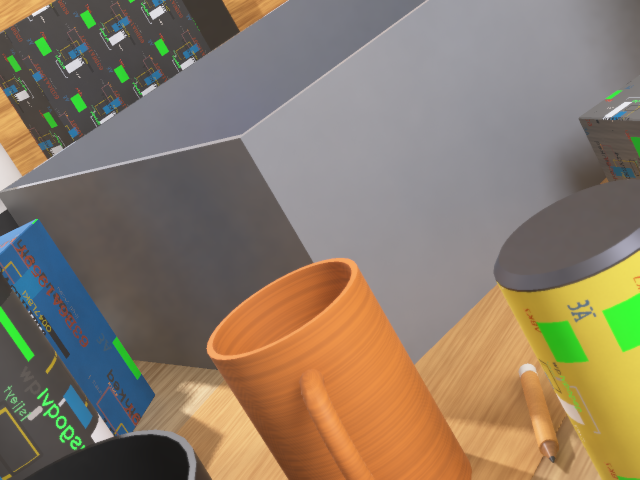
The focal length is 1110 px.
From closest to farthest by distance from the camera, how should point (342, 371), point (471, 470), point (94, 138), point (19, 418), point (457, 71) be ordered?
point (342, 371) → point (471, 470) → point (19, 418) → point (457, 71) → point (94, 138)

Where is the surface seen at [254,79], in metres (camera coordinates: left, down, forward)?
(0.063, -0.153, 1.059)

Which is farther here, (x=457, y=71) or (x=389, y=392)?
(x=457, y=71)

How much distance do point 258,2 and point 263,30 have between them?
6.833 feet

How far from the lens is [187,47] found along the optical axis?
1077 mm

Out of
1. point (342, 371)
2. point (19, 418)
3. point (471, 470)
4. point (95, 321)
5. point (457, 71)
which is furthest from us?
point (95, 321)

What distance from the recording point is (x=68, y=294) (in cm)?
77.6

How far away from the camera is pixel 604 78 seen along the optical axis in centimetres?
75.2

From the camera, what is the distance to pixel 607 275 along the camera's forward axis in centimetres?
39.1

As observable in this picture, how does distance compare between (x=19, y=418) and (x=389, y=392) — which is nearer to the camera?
(x=389, y=392)

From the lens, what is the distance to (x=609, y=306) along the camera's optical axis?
0.395 meters

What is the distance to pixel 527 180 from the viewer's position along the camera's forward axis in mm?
707

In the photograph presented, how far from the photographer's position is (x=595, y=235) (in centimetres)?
40.8

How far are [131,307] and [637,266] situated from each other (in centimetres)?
53.0

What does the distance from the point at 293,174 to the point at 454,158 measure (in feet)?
0.387

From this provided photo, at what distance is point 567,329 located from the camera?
40.5 centimetres

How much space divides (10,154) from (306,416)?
2.697m

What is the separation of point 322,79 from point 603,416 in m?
0.276

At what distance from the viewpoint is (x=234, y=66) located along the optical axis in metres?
1.047

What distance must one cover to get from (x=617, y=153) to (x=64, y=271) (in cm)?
38.6

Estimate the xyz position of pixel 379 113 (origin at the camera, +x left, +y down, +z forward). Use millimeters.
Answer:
(-34, -73, 642)

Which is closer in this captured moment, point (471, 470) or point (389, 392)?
point (389, 392)

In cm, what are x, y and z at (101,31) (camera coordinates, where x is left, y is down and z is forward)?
(20.0, -19.1, 101.2)
